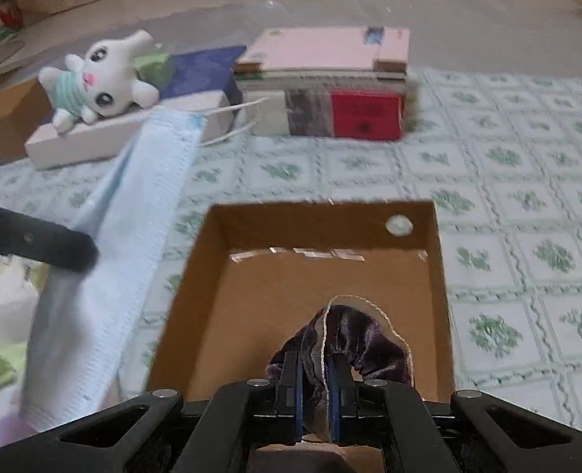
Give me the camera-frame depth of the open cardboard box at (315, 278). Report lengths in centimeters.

40.3

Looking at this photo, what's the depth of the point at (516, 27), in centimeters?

87.8

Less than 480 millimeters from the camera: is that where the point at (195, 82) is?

No

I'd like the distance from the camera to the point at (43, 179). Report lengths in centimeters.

61.7

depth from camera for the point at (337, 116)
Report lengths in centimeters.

55.4

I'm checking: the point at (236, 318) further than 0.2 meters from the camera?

Yes

